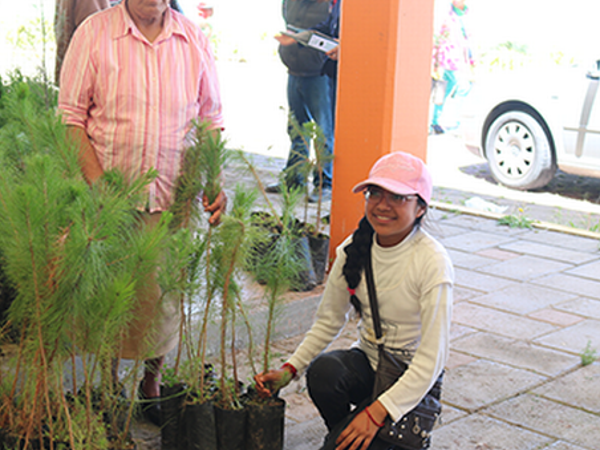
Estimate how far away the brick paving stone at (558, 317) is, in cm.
497.7
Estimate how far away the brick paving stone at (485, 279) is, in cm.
562.5
